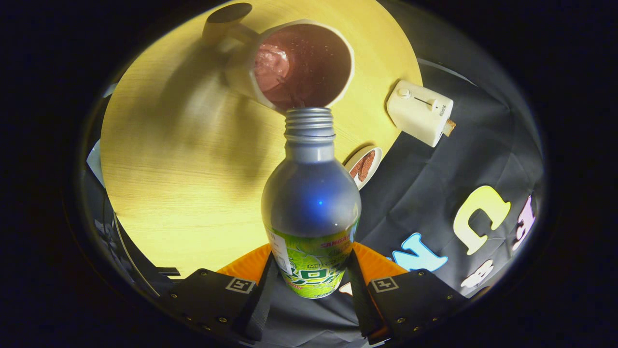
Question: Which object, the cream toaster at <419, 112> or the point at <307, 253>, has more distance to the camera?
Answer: cream toaster at <419, 112>

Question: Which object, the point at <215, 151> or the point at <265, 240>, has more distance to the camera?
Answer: point at <265, 240>

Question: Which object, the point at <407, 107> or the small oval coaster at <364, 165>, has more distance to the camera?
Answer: small oval coaster at <364, 165>

